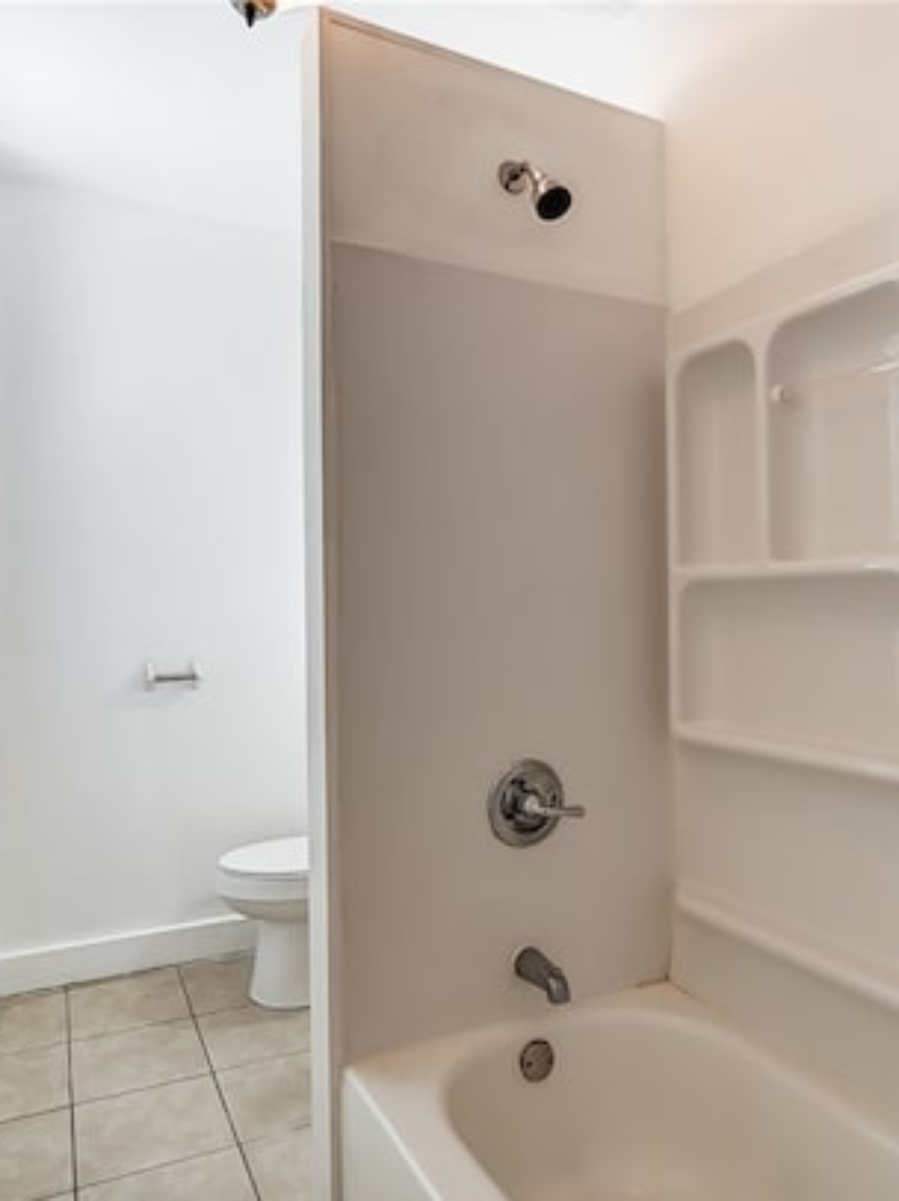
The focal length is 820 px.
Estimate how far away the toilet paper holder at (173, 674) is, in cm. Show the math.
Edges: (142, 677), (204, 676)
Actual span ≈ 21.4 cm
Span in pixels = √((204 - 142)² + (677 - 676)²) = 62 px
Depth = focal length · actual span / span in pixels = 820 · 21.4 / 62 = 283.0 cm
